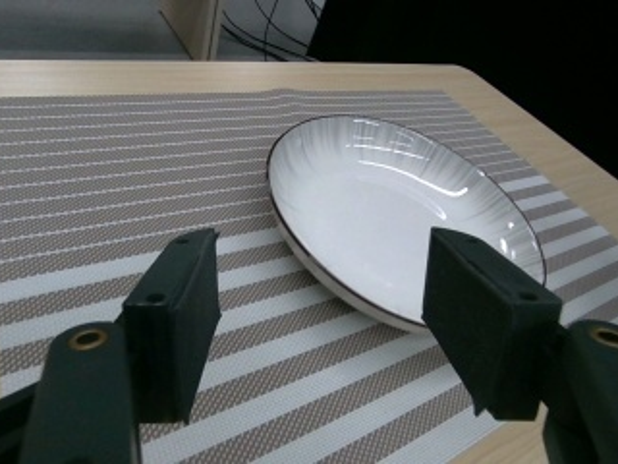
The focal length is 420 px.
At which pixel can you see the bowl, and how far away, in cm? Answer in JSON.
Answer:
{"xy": [394, 219], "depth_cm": 30.1}

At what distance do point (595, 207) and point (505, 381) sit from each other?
41.4 centimetres

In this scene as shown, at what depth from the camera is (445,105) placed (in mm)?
470

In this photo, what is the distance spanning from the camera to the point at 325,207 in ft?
0.93

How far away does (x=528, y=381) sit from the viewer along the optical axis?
2.94 inches

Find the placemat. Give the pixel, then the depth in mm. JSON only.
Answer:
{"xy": [105, 194], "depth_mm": 238}

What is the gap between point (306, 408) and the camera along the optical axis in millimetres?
190

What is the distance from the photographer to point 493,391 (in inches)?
2.99

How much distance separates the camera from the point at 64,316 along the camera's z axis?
0.601ft

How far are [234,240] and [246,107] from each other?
0.15m

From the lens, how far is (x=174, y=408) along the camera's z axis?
2.83 inches

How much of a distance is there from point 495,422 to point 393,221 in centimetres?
13.8

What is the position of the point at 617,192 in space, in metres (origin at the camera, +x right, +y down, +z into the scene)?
(0.322, -0.042, 0.449)

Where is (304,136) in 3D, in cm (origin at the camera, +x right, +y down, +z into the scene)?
(-0.4, -6.6, 29.1)

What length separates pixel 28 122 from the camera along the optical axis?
259mm

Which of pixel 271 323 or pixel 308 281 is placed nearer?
pixel 271 323

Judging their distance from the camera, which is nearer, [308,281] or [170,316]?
[170,316]

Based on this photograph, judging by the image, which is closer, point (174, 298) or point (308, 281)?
point (174, 298)

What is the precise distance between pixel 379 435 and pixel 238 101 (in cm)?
27.3
